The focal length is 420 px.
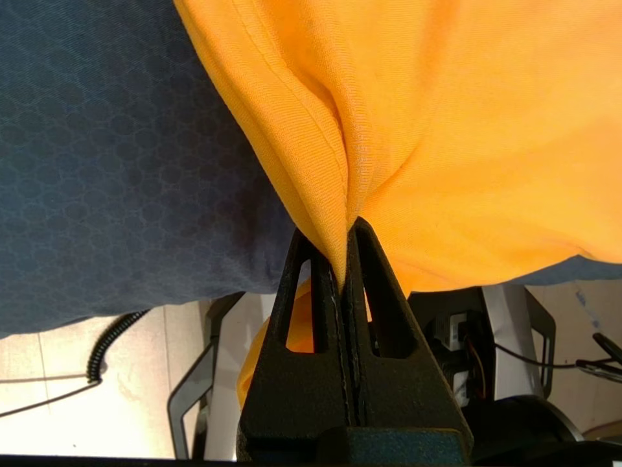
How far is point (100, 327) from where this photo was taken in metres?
0.703

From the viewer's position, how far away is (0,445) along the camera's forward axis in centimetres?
69.2

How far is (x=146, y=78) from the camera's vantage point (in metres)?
0.127

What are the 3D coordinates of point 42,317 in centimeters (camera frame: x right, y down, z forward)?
(-11.8, 3.7, 17.9)

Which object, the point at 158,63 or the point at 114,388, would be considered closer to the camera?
the point at 158,63

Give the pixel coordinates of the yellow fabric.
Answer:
[495,117]

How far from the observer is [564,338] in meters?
1.044

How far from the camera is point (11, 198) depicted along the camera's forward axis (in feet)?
0.442

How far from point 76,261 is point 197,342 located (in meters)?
0.643

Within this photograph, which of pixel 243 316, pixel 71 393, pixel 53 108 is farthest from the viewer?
pixel 71 393

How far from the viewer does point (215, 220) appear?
0.160 meters

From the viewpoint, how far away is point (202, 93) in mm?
134

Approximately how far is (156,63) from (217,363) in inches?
18.31

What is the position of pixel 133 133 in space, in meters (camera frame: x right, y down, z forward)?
(-0.057, -0.032, 0.134)

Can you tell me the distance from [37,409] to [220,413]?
1.298ft

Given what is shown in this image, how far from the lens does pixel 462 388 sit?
71.4 cm

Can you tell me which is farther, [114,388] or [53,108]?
[114,388]

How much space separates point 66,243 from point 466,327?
0.656 meters
